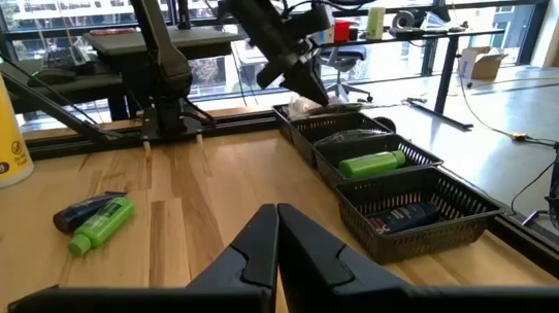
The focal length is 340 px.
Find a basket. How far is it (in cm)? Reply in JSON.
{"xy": [371, 195], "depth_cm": 44.0}
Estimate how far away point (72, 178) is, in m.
0.573
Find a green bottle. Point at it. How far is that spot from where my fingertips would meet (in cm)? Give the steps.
Where the fingertips would meet: pixel (281, 214), depth ≈ 10.9 cm
Green bottle: pixel (103, 223), depth ≈ 41.7 cm
Forward = object depth - fingertip depth = 41.7 - 10.9 = 30.8 cm
Right of the fingertips ≈ -19.3 cm
Down from the fingertips ≈ 6.5 cm
Total distance = √(forward² + right² + down²) = √(30.8² + (-19.3)² + 6.5²) = 36.9 cm
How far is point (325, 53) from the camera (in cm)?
333.2
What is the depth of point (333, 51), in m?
3.277
